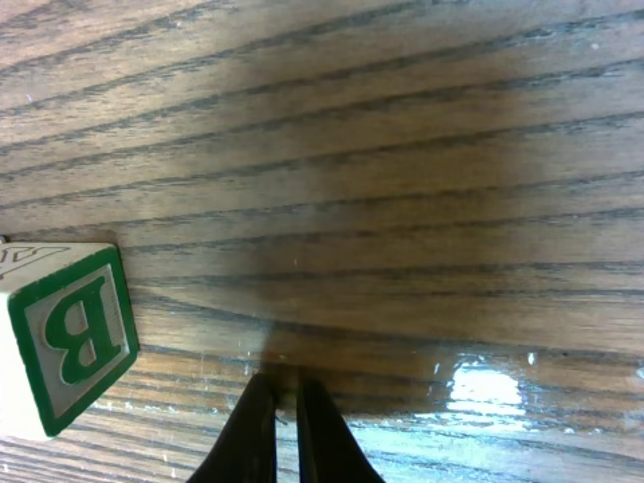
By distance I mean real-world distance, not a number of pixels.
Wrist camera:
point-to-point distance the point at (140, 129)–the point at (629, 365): 0.102 metres
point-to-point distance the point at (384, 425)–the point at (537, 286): 0.044 metres
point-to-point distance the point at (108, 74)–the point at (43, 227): 0.040 metres
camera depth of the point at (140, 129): 0.085 metres
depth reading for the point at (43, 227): 0.098 metres
